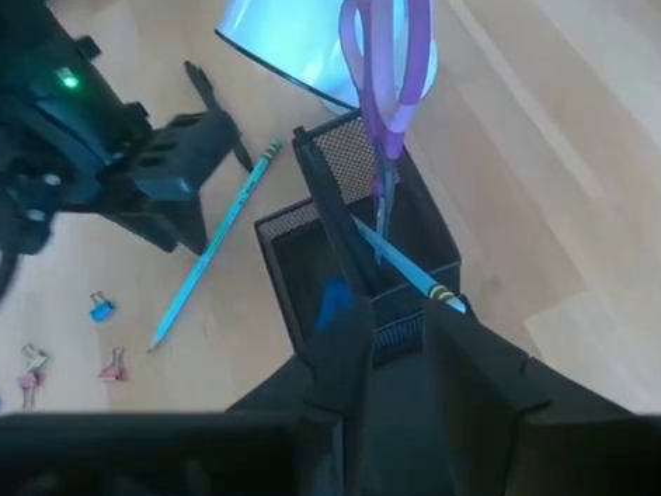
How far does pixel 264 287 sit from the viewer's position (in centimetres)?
32.8

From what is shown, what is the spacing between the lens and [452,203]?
0.314 metres

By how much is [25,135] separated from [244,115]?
0.194 meters

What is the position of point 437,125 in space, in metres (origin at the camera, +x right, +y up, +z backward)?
(0.081, 0.093, -0.341)

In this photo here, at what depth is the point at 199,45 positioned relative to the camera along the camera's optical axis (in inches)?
17.45

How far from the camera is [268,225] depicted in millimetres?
303

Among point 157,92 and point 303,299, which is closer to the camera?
point 303,299

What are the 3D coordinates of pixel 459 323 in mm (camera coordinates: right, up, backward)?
(25, -15, -87)

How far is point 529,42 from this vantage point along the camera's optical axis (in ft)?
1.138

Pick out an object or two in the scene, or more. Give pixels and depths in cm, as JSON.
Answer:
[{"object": "dark pen", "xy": [204, 90], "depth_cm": 41.4}]

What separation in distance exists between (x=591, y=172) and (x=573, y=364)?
0.429 feet

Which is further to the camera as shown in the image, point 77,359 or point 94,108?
point 77,359

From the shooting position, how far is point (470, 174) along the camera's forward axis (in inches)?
12.54

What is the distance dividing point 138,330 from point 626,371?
1.062 ft

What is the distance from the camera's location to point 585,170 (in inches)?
11.73

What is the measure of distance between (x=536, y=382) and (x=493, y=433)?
11 mm

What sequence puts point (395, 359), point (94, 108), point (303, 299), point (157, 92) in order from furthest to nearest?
point (157, 92) > point (303, 299) > point (395, 359) > point (94, 108)

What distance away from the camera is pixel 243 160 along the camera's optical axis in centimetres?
37.4
